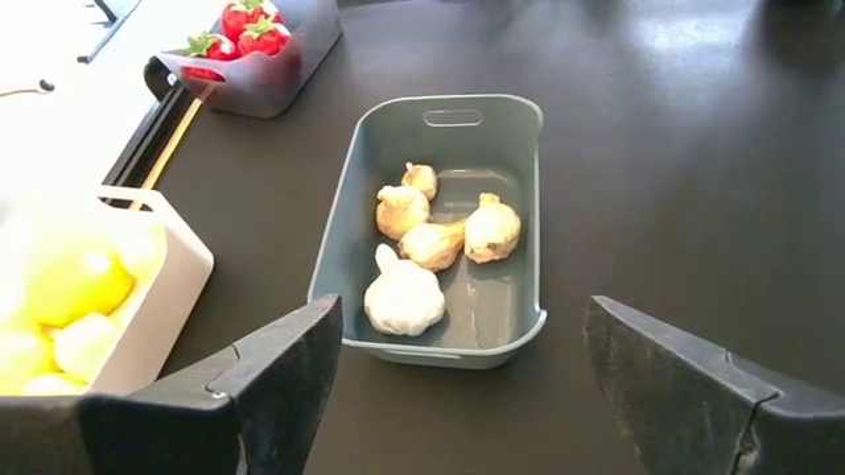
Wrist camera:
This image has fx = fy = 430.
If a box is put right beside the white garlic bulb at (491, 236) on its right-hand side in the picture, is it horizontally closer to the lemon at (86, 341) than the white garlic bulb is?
No
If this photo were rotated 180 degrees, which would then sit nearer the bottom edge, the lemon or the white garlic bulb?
The white garlic bulb
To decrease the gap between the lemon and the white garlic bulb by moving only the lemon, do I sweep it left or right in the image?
Right
